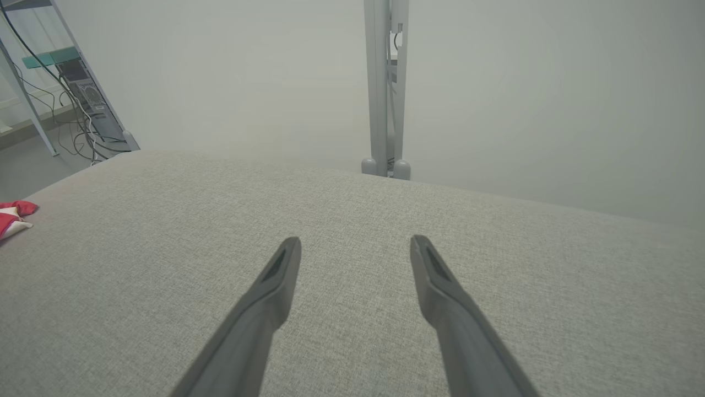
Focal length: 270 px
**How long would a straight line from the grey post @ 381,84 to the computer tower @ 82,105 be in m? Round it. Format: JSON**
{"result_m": 1.65}

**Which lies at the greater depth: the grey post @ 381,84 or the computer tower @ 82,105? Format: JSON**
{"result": "computer tower"}

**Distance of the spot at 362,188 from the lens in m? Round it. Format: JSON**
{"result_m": 0.33}

